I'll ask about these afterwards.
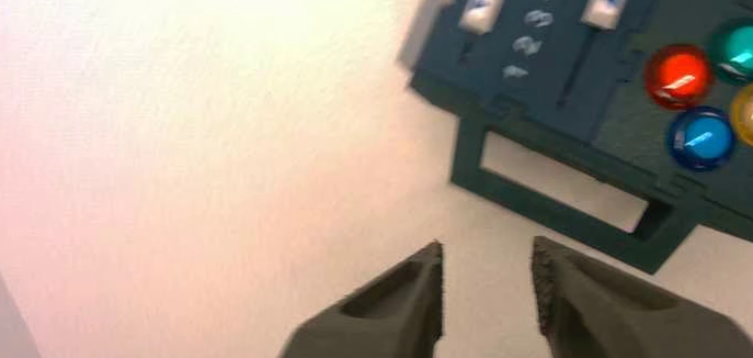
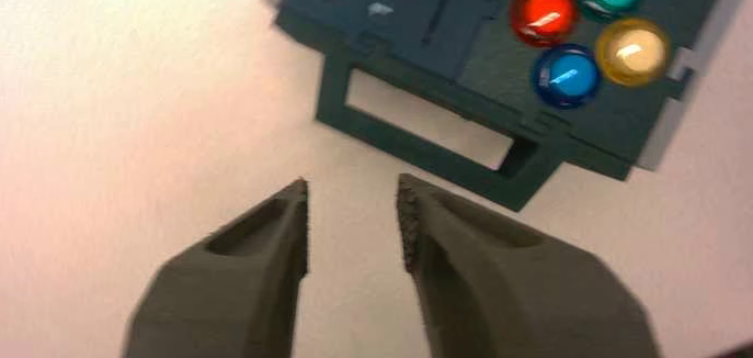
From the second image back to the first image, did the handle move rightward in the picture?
Yes
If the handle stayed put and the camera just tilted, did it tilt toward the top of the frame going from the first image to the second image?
No
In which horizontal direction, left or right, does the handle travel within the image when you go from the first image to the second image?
Left
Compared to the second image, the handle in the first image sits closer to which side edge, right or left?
Right
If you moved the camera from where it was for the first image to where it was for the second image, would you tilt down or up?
Down
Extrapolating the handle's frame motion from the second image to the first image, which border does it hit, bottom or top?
Bottom
